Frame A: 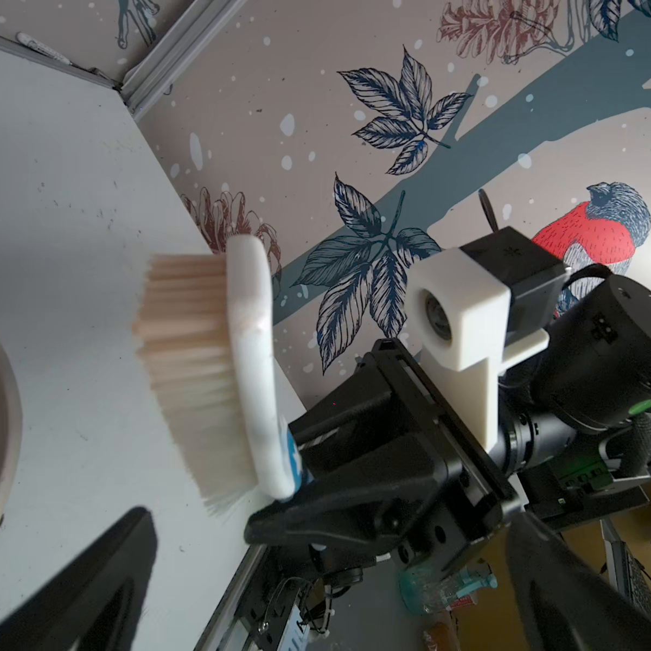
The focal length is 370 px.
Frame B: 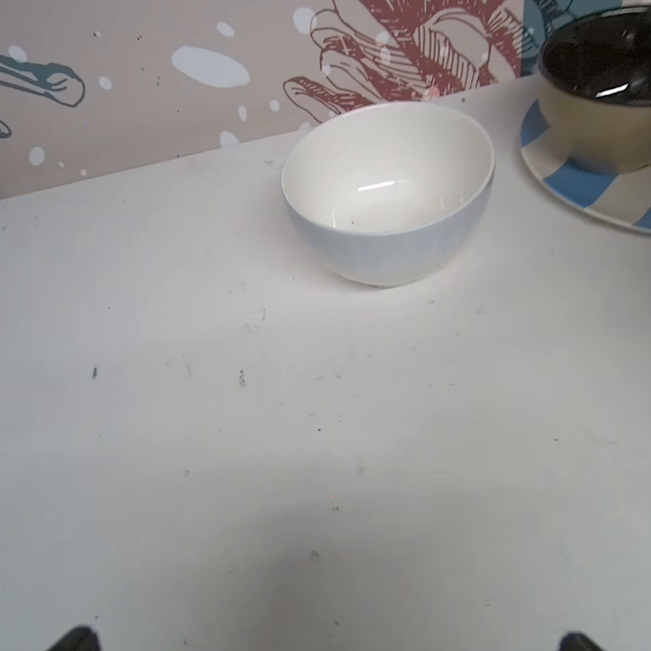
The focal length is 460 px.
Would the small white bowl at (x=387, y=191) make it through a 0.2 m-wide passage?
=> yes
